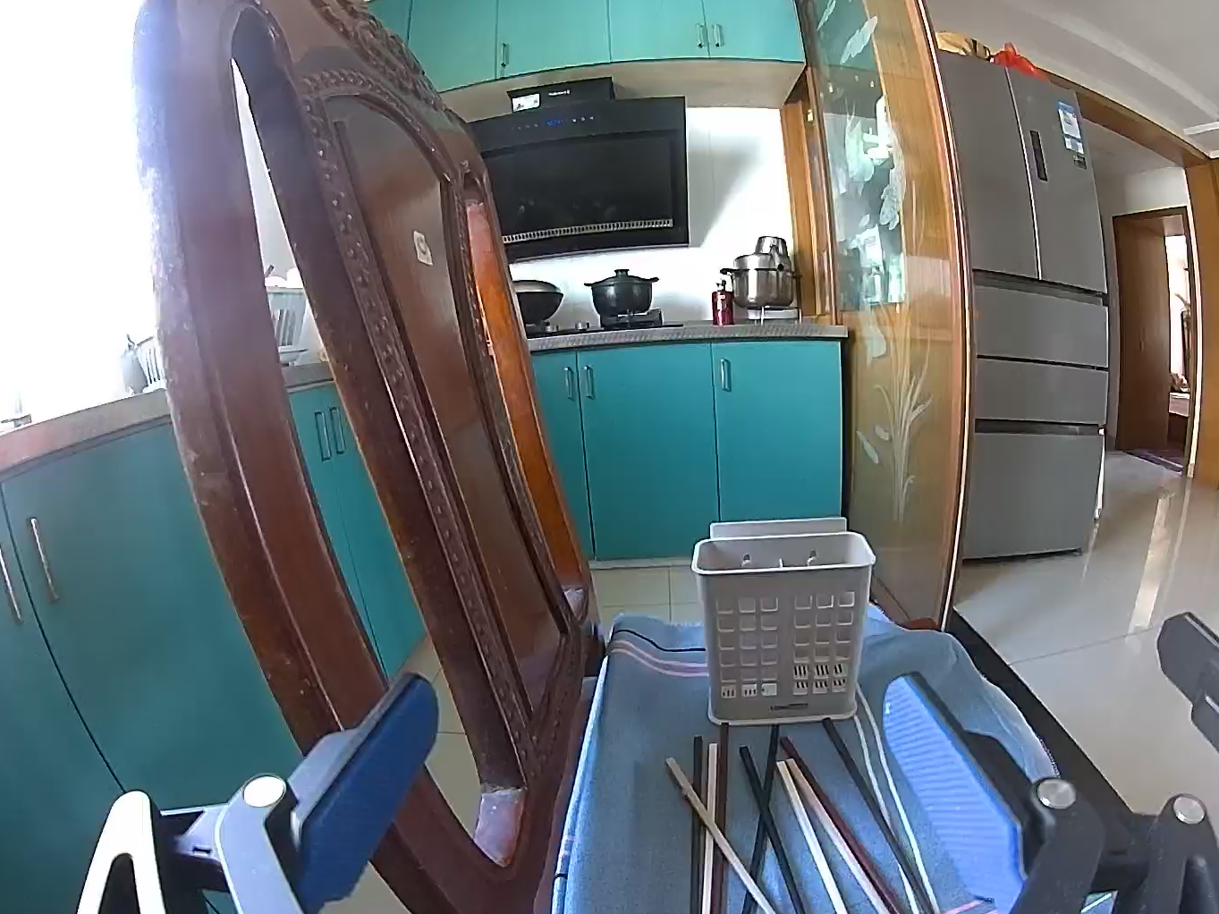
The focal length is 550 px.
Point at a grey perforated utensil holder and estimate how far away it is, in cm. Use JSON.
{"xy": [783, 629], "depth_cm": 42.2}
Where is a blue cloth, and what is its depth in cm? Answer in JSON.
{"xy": [630, 843], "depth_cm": 33.0}
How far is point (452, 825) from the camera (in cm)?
19.1
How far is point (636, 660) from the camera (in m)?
0.530
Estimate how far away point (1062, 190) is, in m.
1.228
